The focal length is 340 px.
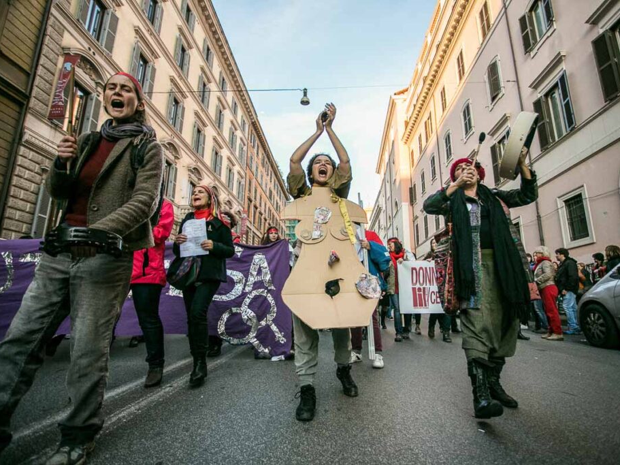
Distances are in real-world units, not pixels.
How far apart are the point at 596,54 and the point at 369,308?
1189 centimetres

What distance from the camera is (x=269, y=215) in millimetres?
47347

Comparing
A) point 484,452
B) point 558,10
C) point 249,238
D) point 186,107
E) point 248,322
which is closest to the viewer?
point 484,452

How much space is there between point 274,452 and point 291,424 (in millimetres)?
407

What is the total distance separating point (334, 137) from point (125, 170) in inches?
62.9

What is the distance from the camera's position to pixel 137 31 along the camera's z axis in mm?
15602

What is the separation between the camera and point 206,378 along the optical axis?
328 centimetres

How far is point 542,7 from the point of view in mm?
11835

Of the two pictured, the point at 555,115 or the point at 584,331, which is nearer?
the point at 584,331

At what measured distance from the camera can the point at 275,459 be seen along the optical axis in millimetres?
1663

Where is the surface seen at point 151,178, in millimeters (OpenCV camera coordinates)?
(-854, -290, 1851)

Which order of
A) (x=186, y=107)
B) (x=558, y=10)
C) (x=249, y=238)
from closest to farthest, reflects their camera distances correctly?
(x=558, y=10) < (x=186, y=107) < (x=249, y=238)

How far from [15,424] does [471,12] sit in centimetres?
2331

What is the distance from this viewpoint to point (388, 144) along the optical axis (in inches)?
1624

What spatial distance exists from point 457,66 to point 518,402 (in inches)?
878

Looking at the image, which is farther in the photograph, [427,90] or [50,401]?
[427,90]

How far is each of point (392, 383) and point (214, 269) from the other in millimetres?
2019

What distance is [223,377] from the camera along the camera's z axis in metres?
3.31

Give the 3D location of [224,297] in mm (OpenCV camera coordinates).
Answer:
(-1214, 940, 4873)

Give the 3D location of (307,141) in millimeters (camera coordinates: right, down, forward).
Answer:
(-13, -746, 2769)

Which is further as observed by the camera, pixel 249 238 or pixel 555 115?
pixel 249 238

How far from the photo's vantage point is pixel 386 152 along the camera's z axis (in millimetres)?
43821

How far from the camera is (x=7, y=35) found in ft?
33.1
